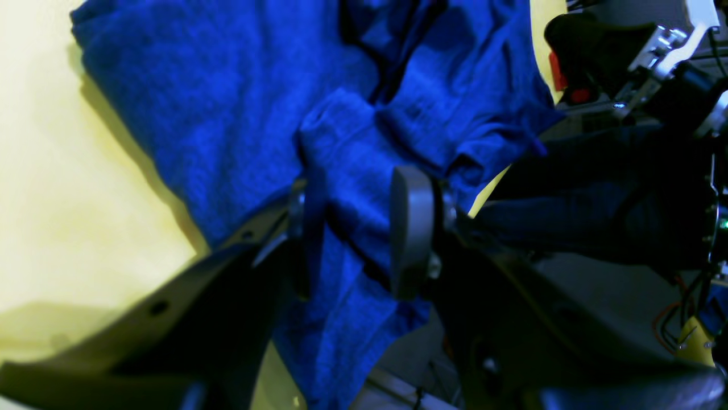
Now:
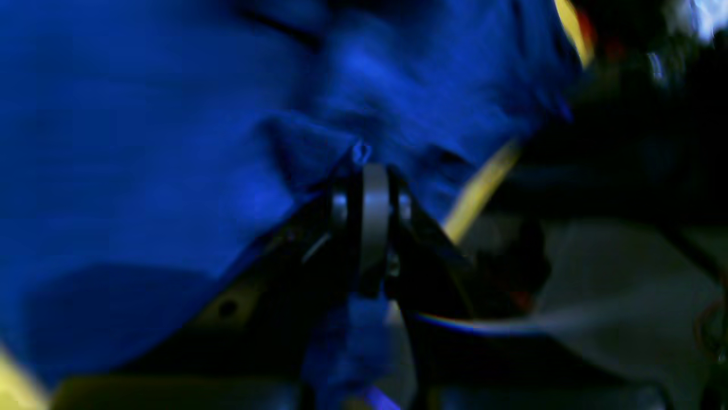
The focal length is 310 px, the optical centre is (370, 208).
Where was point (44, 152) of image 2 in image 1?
[262, 113]
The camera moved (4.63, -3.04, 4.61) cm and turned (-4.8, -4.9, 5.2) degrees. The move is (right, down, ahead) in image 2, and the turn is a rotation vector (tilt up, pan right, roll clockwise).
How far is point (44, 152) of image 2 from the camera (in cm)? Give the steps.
Same point in image 1: (262, 113)
Lens distortion: small
Corrected for the turn = (262, 113) rotated by (4.8, 4.9, -5.2) degrees = (279, 96)
Disparity in x = 279 - 44 = 235 px
Pixels from centre = 279 - 370 = -91 px
Depth = (focal length * move right - pixels from centre * move ahead) / disparity = (310 * 4.63 - (-91) * 4.61) / 235 = (1435.3 - (-419.51)) / 235 = 1854.81 / 235 = 7.9 cm
